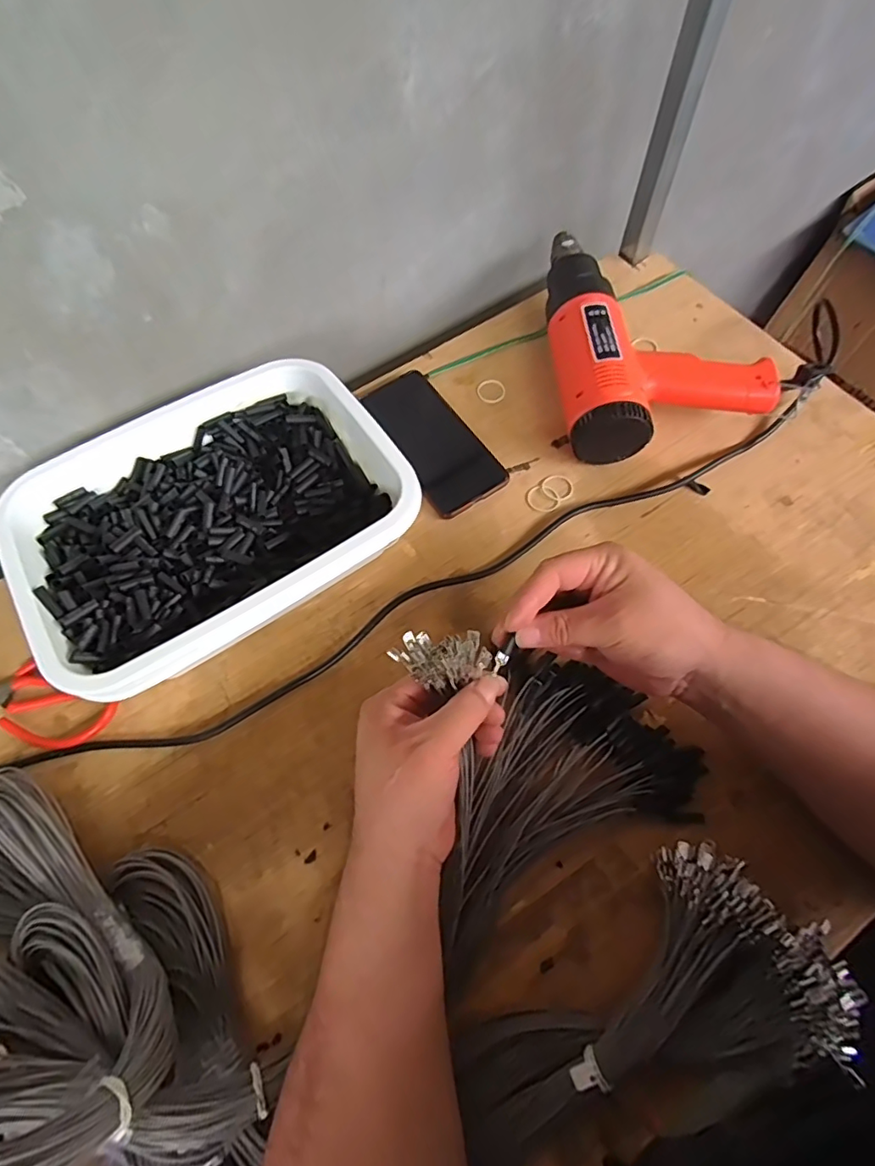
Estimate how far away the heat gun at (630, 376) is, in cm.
55.0
